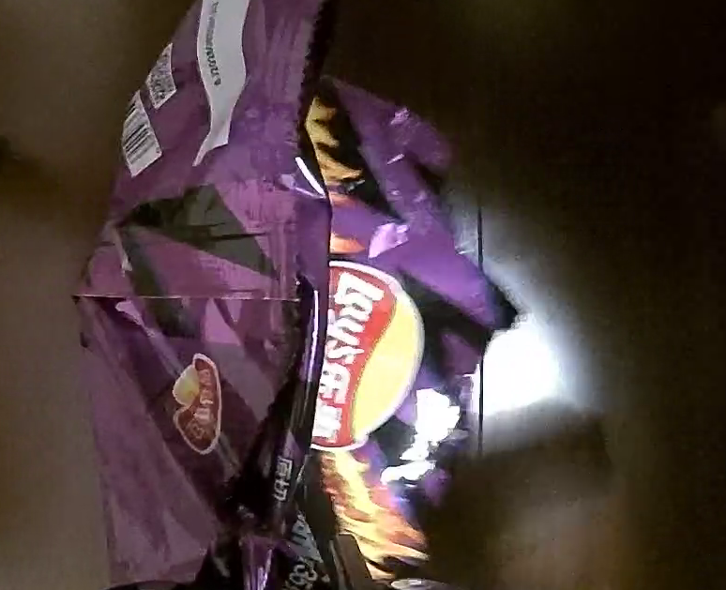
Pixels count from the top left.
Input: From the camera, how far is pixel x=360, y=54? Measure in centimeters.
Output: 23.0 centimeters
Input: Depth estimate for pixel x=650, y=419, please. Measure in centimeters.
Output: 23.3 centimeters
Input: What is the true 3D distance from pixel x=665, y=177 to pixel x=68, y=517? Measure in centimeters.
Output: 24.2 centimeters
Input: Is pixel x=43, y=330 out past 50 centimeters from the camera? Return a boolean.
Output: False
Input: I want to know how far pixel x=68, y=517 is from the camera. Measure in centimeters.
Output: 20.4 centimeters
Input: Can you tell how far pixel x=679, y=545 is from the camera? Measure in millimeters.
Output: 231 millimeters
